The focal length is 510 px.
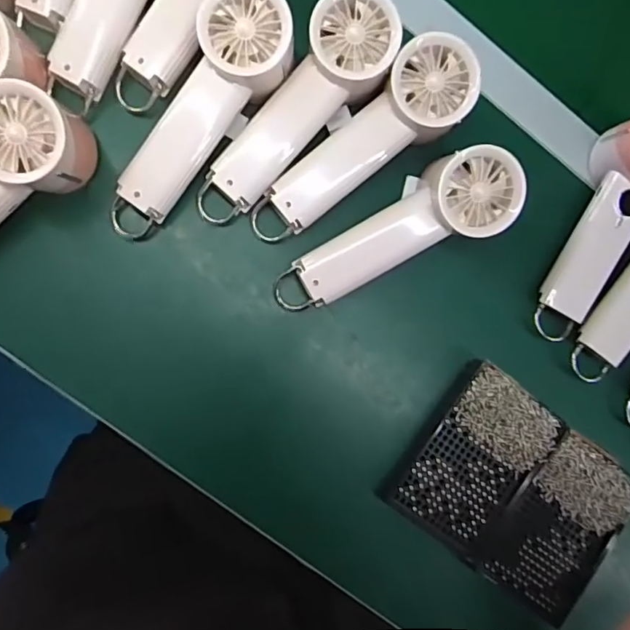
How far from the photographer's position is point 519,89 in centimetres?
44.9

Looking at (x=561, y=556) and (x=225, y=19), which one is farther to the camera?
(x=561, y=556)

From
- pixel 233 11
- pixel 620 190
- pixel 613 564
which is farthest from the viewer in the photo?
pixel 613 564

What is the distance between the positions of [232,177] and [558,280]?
274 millimetres

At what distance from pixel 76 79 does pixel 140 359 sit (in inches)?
8.77

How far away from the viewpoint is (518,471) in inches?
16.01

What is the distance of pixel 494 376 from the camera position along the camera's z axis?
0.402 meters

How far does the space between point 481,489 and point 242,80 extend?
0.362 meters

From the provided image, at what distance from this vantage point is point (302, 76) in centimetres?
37.1

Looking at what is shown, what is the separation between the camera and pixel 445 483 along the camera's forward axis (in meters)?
0.405

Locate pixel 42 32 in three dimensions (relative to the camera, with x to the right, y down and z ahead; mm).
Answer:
(-204, -212, 388)

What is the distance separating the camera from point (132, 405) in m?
0.453

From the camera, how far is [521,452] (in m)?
0.404

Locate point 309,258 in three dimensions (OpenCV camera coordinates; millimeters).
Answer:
(-4, -42, 382)

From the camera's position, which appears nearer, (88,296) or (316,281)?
(316,281)

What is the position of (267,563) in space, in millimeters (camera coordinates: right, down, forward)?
(-43, 223, 454)

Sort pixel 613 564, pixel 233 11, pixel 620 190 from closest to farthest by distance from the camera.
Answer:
pixel 233 11 → pixel 620 190 → pixel 613 564

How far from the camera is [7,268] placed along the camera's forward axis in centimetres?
39.4

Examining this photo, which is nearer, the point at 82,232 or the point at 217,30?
the point at 217,30

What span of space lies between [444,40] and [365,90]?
63 millimetres

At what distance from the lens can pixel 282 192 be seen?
14.87 inches

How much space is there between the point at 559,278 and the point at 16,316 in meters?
0.439

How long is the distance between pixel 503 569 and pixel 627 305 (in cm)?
23.7
